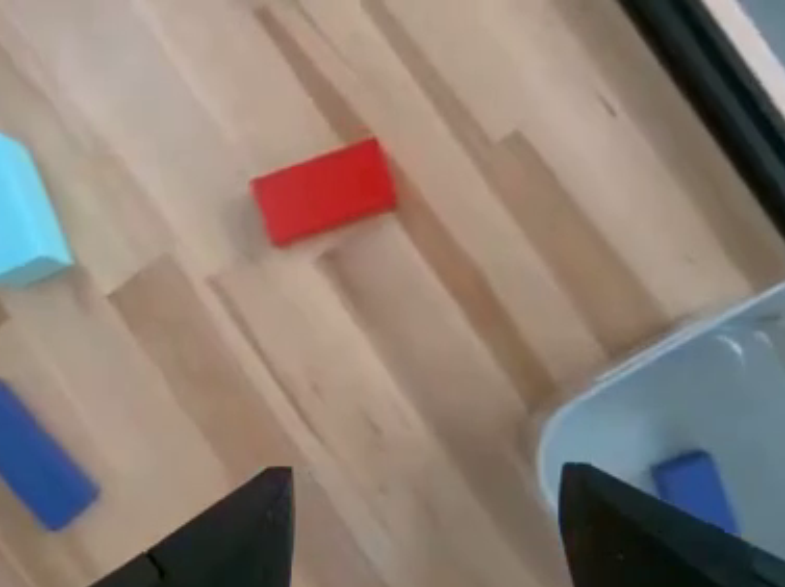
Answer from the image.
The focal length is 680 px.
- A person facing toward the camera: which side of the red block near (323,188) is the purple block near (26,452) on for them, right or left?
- right
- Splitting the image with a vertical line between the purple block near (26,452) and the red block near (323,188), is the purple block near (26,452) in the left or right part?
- left
